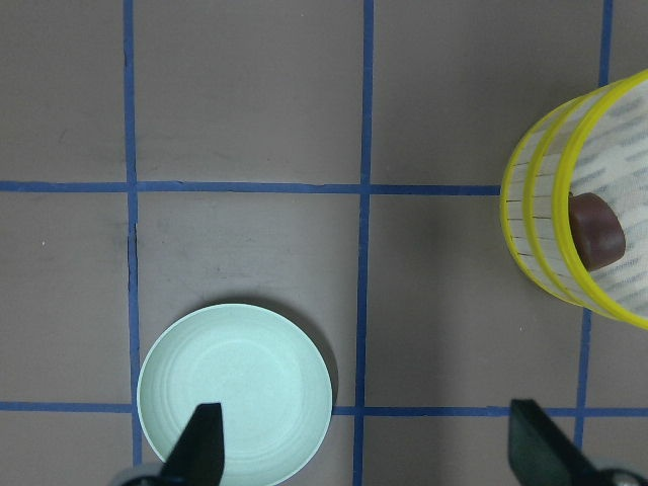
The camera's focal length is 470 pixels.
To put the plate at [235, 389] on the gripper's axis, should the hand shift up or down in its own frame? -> down
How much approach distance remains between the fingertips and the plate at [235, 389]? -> 12.9 in
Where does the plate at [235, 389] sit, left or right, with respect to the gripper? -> left
